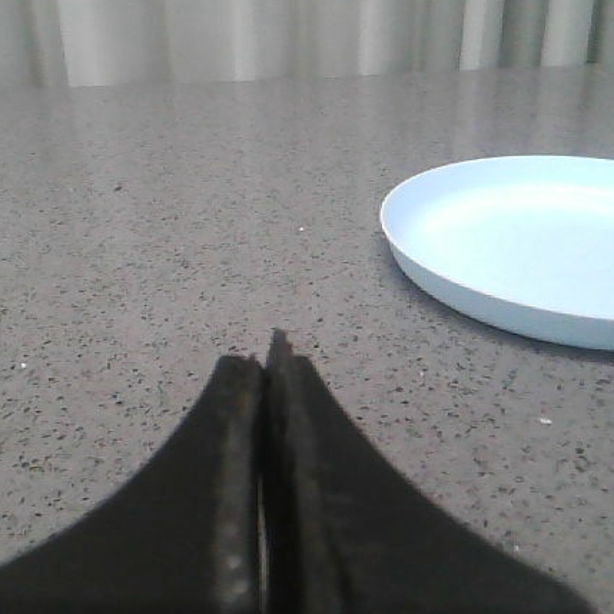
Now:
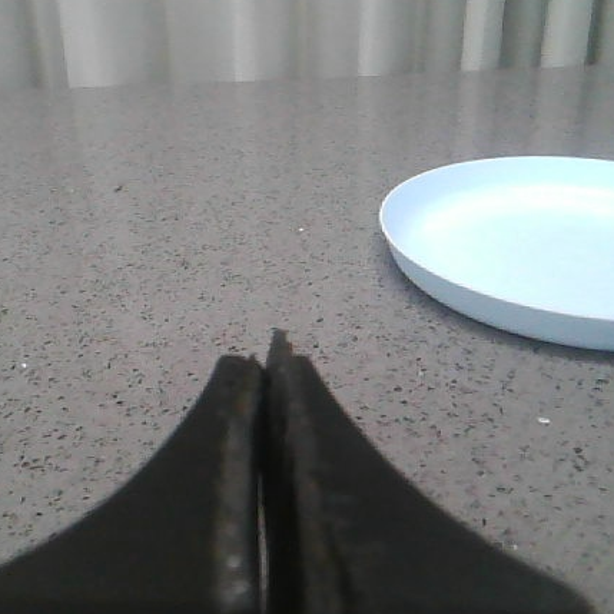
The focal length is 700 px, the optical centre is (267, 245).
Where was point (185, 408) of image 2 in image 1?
[185, 408]
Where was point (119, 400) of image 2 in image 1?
[119, 400]
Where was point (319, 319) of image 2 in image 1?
[320, 319]
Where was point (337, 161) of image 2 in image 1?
[337, 160]
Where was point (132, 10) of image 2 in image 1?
[132, 9]
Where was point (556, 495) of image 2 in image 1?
[557, 496]
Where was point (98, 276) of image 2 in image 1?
[97, 276]
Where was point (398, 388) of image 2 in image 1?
[399, 388]
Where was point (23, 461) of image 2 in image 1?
[22, 462]
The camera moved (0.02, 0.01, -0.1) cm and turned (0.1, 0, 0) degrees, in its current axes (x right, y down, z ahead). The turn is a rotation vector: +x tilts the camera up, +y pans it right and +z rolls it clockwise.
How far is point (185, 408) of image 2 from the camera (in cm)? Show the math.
In image 1: (185, 408)
Lens distortion: small
With the camera's turn undone = (185, 408) rotated by (-0.1, 0, 0) degrees = (185, 409)
Parallax in y = 409 - 408 = 1 px, too small to triangulate
Depth ≈ 25.3 cm
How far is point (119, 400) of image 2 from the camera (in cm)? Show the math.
In image 1: (119, 400)
Lens distortion: small
With the camera's turn undone = (119, 400) rotated by (-0.1, 0, 0) degrees = (119, 401)
Parallax in y = 401 - 400 = 1 px, too small to triangulate
Depth ≈ 25.1 cm
